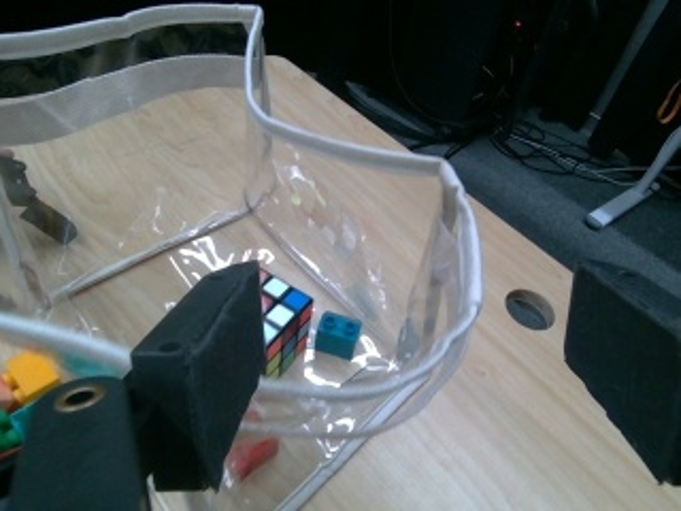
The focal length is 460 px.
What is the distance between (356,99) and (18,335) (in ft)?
6.053

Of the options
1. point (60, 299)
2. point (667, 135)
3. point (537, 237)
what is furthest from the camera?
point (667, 135)

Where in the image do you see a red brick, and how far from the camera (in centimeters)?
[254, 454], 30.0 centimeters

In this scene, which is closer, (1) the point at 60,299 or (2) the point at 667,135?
(1) the point at 60,299

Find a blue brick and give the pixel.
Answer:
[337, 333]

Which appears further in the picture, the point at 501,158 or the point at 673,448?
the point at 501,158

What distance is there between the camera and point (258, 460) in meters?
0.304

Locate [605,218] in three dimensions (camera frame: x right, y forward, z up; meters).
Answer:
(0.963, 1.608, 0.136)

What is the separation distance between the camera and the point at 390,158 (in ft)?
0.714

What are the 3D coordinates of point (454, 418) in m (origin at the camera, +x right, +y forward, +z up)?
(0.087, 0.344, -0.124)

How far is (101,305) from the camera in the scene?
0.377 m

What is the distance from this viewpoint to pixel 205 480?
0.071 m

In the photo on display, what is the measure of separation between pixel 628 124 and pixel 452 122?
77.4cm

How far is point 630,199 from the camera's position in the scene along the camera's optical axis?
170.5 cm

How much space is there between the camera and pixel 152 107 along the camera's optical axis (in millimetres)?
577

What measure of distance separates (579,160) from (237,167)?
5.918 feet

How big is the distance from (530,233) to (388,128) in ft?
2.282

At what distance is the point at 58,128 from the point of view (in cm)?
27.1

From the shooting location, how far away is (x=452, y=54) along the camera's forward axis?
1.601m
